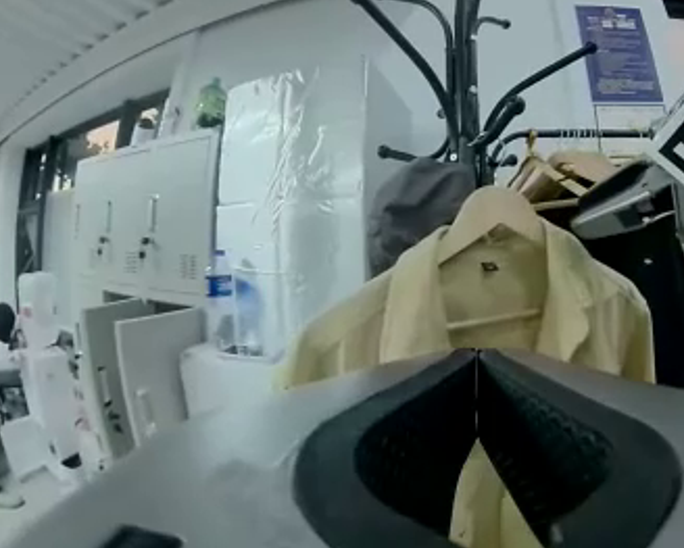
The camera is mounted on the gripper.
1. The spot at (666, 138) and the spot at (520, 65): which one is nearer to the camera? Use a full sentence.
Of the spot at (520, 65) and the spot at (666, 138), the one nearer the lens is the spot at (666, 138).
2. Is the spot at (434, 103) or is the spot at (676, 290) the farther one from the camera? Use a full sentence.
Of the spot at (434, 103) and the spot at (676, 290), the more remote from the camera is the spot at (434, 103).
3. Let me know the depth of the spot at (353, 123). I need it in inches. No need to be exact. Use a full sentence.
The spot at (353, 123) is at a depth of 26in.
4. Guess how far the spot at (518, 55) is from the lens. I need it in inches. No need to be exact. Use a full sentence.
Along the camera's viewing axis, the spot at (518, 55) is 33in out.
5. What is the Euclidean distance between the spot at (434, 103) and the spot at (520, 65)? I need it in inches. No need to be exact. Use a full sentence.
Measured in 3D, the distance from the spot at (434, 103) to the spot at (520, 65) is 14in.
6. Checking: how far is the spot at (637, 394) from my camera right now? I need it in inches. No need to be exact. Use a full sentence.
The depth of the spot at (637, 394) is 2in.
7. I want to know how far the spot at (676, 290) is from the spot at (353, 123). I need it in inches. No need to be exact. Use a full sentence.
Taking depth into account, the spot at (676, 290) and the spot at (353, 123) are 34in apart.
